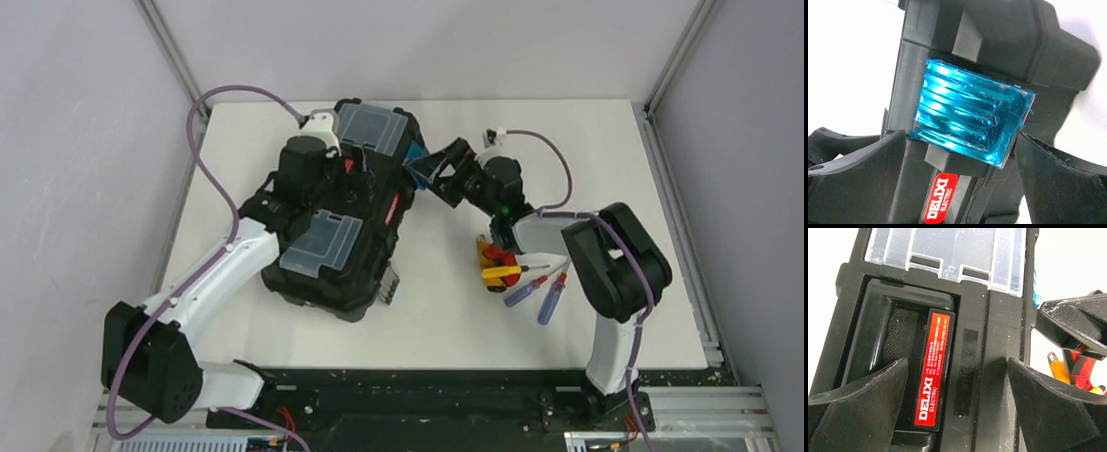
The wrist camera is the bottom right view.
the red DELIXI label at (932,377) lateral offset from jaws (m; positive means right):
-0.02
